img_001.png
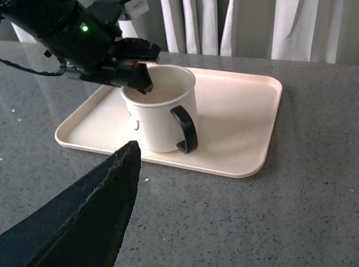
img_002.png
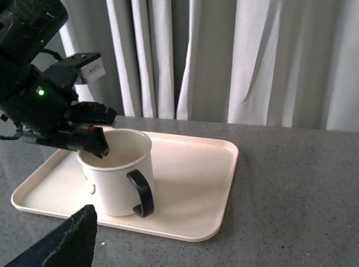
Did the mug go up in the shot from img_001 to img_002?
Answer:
no
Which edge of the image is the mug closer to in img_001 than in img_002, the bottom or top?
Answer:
top
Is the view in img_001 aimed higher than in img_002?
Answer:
no
